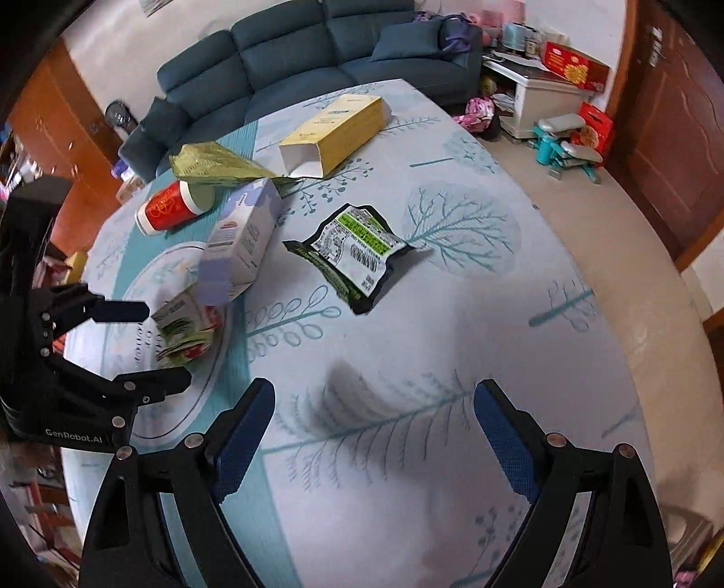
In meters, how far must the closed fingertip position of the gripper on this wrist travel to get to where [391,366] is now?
0.050

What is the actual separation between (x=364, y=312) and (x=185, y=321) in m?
0.158

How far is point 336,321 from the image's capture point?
0.198 meters

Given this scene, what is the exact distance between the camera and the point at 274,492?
15.0cm

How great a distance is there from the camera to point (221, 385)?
0.189 metres

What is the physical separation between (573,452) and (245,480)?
7.71 inches

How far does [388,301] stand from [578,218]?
1.430 metres

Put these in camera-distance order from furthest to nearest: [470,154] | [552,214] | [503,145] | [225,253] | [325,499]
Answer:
[503,145] > [552,214] > [470,154] > [225,253] > [325,499]

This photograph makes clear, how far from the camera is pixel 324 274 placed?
21.1 cm

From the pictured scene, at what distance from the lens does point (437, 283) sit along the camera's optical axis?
0.198 metres

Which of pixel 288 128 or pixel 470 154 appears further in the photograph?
pixel 288 128

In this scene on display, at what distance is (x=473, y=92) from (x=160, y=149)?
2.098m

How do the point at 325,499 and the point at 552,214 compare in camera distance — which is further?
the point at 552,214

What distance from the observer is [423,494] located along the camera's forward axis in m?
0.140

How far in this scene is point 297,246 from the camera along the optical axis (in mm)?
230

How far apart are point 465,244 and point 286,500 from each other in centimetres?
23.0

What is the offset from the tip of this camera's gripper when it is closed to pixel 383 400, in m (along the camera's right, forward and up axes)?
(0.005, 0.040, -0.020)

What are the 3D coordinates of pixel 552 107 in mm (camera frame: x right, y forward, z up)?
(1084, 1081, 1230)

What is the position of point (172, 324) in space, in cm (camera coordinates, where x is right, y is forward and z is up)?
(-18.2, 20.3, -1.3)

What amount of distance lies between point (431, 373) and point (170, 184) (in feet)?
1.161

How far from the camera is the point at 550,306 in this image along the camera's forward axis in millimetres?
177

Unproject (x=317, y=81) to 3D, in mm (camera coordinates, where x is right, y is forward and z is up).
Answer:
(-337, 1224, 1367)

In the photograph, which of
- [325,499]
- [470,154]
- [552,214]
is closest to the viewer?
[325,499]

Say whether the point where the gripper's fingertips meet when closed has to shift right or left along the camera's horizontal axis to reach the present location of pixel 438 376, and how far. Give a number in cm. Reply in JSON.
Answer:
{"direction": "right", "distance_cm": 4.0}

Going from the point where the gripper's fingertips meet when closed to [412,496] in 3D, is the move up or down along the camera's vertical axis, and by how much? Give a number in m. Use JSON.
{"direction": "down", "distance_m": 0.077}

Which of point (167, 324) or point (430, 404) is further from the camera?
point (167, 324)

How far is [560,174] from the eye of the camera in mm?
1223
